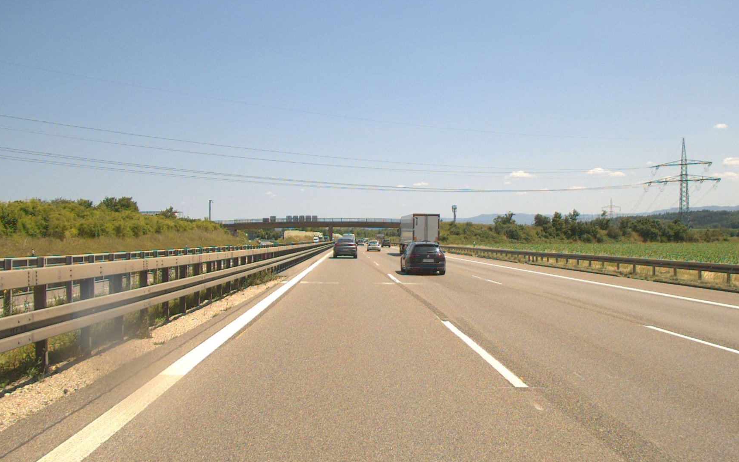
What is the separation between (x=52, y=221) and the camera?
71.0m

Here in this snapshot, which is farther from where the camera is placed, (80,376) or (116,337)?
(116,337)

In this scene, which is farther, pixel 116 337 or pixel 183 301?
pixel 183 301

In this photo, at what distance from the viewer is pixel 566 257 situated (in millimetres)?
42174

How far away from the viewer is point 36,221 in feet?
224

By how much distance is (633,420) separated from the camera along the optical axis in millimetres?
5911

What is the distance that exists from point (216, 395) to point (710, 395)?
4.92 meters

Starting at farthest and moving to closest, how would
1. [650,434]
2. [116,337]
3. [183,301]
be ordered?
[183,301]
[116,337]
[650,434]

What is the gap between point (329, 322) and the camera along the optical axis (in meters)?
12.7

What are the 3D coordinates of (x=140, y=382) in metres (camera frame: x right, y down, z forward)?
(-2.43, 1.53, 7.32)

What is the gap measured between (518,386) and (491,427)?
175 centimetres

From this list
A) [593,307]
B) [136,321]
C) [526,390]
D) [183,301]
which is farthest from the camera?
[593,307]

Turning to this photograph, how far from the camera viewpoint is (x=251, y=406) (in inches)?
249

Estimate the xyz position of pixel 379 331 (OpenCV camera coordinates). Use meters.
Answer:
(0.16, 1.58, 11.30)

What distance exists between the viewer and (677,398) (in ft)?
22.2

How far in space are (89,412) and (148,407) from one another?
50 centimetres

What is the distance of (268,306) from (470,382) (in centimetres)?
887

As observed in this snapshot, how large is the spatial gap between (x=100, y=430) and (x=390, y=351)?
15.3 ft

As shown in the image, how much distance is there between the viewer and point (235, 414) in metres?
5.96

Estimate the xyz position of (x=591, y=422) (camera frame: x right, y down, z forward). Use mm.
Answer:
(1873, 1540, 5822)

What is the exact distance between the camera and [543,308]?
50.5 feet

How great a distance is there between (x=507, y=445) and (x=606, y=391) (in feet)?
7.59

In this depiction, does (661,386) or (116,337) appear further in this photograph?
(116,337)
